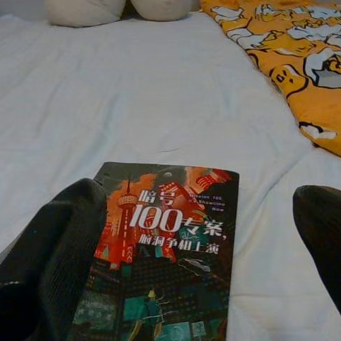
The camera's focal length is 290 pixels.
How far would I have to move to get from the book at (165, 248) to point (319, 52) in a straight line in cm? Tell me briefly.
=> It's about 52.2 centimeters.
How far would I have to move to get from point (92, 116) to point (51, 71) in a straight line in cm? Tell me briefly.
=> It's about 22.5 centimeters.
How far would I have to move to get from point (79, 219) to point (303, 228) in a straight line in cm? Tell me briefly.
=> It's about 7.2 centimeters.
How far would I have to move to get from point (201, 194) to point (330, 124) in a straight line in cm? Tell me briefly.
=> It's about 21.0 centimeters.
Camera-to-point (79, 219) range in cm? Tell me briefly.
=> Depth: 7.4 centimeters.
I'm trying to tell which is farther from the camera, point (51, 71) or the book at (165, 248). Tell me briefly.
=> Point (51, 71), it's more distant.
